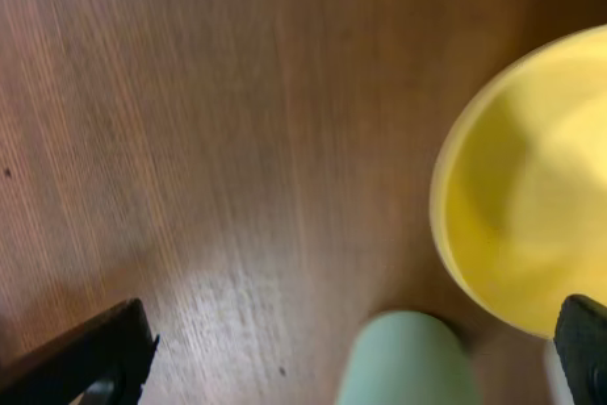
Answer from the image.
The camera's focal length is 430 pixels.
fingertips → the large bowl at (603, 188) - 14.6 centimetres
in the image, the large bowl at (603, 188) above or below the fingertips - above
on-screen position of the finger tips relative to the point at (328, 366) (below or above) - above
